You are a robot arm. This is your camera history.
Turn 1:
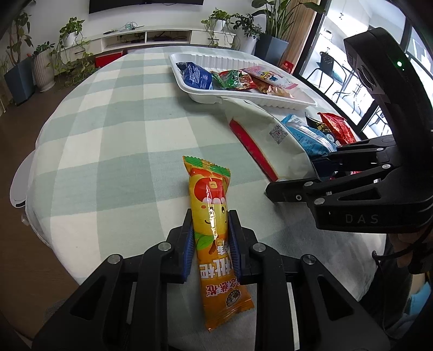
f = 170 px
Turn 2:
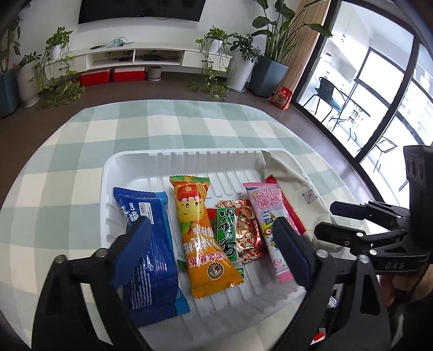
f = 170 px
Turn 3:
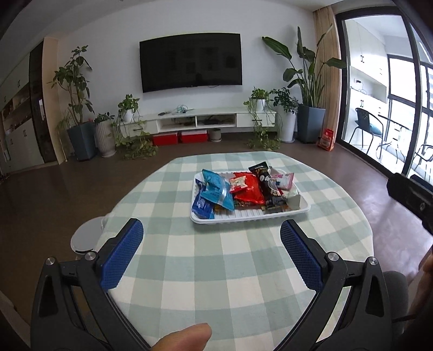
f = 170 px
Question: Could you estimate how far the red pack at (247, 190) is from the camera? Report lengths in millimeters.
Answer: The red pack at (247, 190) is at a depth of 443 mm.

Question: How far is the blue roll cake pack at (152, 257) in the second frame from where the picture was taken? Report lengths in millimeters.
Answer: From the look of it, the blue roll cake pack at (152, 257) in the second frame is 123 mm from the camera.

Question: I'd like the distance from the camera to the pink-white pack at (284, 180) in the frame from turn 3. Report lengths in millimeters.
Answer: The estimated depth of the pink-white pack at (284, 180) in the frame from turn 3 from the camera is 457 mm.

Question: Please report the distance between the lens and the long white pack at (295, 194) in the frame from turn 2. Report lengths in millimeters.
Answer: The estimated depth of the long white pack at (295, 194) in the frame from turn 2 from the camera is 213 mm.

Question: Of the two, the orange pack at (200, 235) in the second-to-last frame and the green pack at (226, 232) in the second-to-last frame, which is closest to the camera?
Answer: Of the orange pack at (200, 235) in the second-to-last frame and the green pack at (226, 232) in the second-to-last frame, the lower depth value goes to the orange pack.

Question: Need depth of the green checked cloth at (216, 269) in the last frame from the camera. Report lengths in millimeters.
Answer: From the lens, the green checked cloth at (216, 269) in the last frame is about 278 mm away.

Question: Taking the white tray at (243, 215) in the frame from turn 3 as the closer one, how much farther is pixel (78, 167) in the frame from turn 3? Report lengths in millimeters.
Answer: The distance from the camera to pixel (78, 167) in the frame from turn 3 exceeds that to the white tray at (243, 215) in the frame from turn 3 by 1586 mm.

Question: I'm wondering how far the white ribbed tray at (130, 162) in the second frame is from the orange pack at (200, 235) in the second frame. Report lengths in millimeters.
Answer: From the orange pack at (200, 235) in the second frame to the white ribbed tray at (130, 162) in the second frame it is 124 mm.

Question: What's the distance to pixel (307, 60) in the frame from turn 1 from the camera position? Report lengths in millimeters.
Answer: The depth of pixel (307, 60) in the frame from turn 1 is 2115 mm.

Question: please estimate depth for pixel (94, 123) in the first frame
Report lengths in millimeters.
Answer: From the lens, pixel (94, 123) in the first frame is about 187 mm away.

